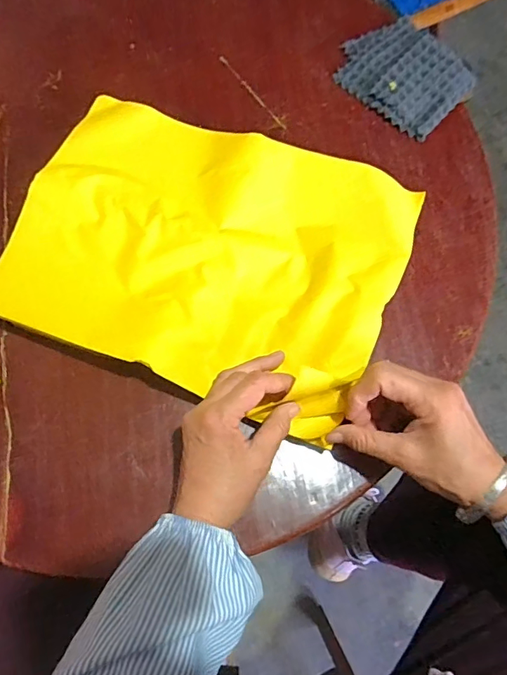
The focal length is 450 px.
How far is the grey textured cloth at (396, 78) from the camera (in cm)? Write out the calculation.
Endpoints: (347, 40), (446, 116)
True size ≈ 13.9 cm
Apparent size = √((446 − 347)² + (116 − 40)²) = 125 px
Depth = focal length × true size / apparent size = 450 × 13.9 / 125 = 50.0 cm
